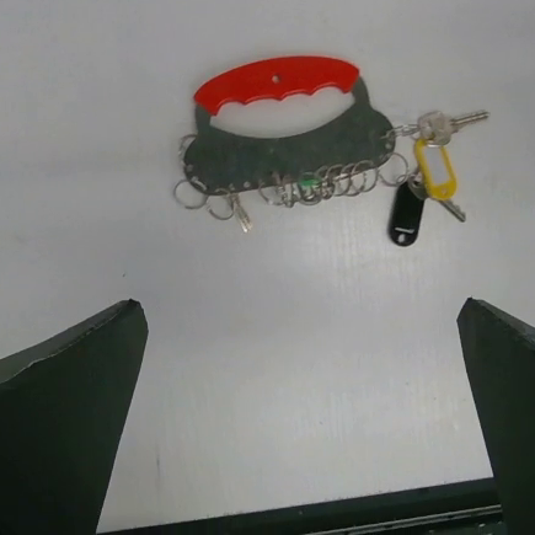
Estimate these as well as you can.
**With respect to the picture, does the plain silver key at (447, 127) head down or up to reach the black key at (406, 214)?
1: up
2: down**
2

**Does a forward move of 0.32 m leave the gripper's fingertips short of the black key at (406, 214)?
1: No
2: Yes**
1

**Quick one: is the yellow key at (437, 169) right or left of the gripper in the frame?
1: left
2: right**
2

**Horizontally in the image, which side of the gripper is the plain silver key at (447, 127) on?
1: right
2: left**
1

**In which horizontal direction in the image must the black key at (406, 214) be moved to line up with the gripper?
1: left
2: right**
1

